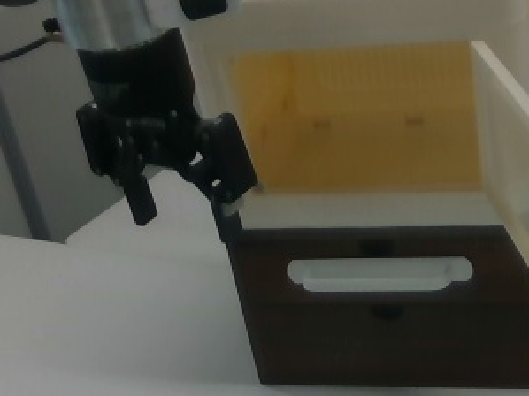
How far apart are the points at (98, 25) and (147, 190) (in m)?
0.181
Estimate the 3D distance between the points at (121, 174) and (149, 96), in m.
0.107
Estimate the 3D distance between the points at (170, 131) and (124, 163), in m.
0.063
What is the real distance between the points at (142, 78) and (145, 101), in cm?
1.7
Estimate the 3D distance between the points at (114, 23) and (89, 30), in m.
0.019
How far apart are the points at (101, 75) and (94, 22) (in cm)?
4.4
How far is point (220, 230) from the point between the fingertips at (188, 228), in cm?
4.9
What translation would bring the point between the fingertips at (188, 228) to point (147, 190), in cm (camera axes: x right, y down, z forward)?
-3.6, -3.4, 1.2
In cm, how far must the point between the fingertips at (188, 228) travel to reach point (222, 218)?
5.5
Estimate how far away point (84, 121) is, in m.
0.843
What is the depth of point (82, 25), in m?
0.734
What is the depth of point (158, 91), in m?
0.772
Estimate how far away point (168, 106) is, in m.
0.782
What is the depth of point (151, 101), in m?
0.774
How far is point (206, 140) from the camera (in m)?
0.786
